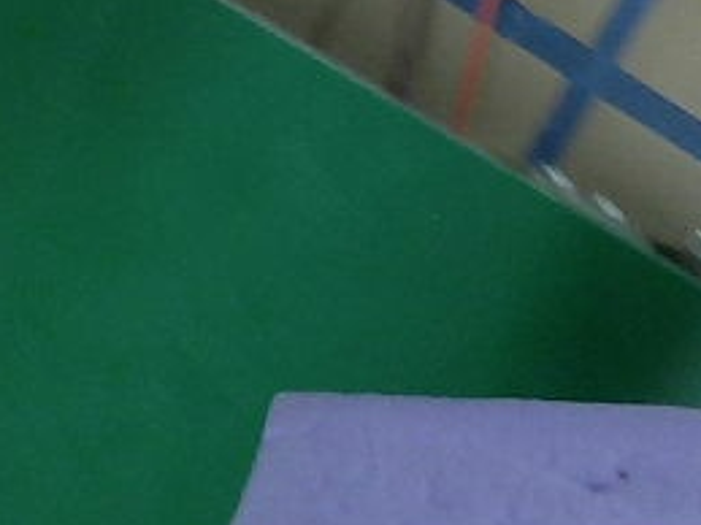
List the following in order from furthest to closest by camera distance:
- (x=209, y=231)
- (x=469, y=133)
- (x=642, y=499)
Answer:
1. (x=469, y=133)
2. (x=209, y=231)
3. (x=642, y=499)

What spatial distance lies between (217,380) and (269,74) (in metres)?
0.065

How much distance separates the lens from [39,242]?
9.88 inches

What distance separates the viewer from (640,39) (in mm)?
330

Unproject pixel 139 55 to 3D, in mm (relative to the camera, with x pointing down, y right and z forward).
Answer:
(-41, -41, 247)

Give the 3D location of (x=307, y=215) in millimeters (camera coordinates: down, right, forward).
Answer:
(-10, -9, 259)

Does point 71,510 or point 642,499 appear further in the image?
point 71,510

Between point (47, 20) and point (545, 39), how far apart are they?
0.452 ft

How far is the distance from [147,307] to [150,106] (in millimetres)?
41

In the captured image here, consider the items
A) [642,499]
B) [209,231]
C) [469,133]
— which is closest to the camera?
[642,499]

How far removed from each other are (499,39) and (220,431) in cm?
12.8

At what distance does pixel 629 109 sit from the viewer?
334 millimetres

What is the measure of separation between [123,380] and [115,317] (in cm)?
1.3

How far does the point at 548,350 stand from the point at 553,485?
0.489 ft

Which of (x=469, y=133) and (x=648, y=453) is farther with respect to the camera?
(x=469, y=133)

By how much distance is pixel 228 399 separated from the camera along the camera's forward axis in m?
0.265

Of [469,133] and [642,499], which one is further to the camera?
[469,133]

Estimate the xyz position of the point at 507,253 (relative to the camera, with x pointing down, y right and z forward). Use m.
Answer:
(-0.002, 0.034, 0.269)

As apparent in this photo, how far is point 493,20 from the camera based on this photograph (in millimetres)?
322

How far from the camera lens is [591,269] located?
0.273 meters

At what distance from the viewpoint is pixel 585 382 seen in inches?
11.01

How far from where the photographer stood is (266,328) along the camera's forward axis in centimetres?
26.3

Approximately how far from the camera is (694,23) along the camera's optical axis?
1.091ft
